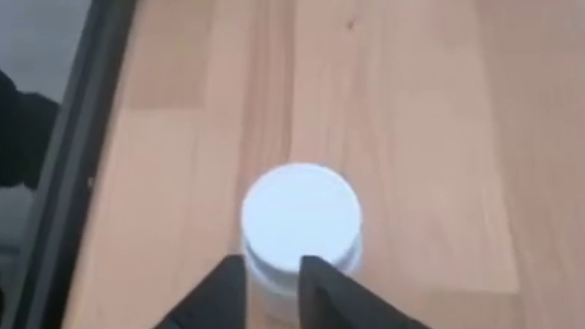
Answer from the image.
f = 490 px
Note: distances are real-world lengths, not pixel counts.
Please compute the straight-line distance between pixel 358,84 and pixel 390,156. No need to be exact. Don't use digits. Five centimetres
Please compute the straight-line distance between pixel 260,99 and pixel 81,287. No need to be exact. Don't use digits. Thirteen centimetres
Please compute the straight-line distance between pixel 146,256 and pixel 148,304. No need to be exact. Don't use digits. Two centimetres
Camera-to-pixel 358,84 range? No need to be exact. Don't use digits. Twenty-six centimetres
Does pixel 390,156 fall at a range of less than 10 centimetres from the camera? (Y/N) N
Depth order question: does pixel 260,99 come after pixel 81,287 going away from the camera? (Y/N) Y
Depth estimate for pixel 146,256, please. No need to be exact. Don't use digits. Twenty-two centimetres
